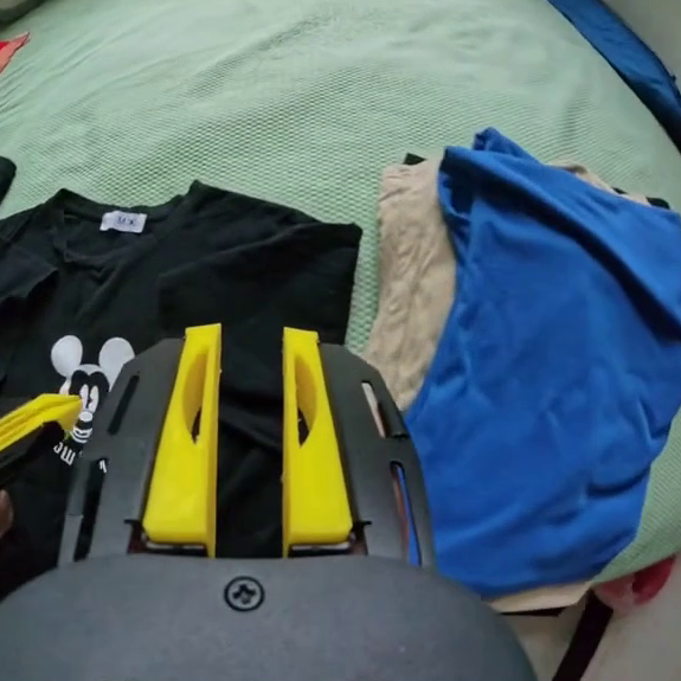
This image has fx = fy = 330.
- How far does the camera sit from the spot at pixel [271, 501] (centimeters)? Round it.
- 29 centimeters or so.
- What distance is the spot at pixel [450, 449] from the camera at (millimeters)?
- It's 208 millimeters away.
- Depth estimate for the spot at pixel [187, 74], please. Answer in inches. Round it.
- About 15 inches from the camera.
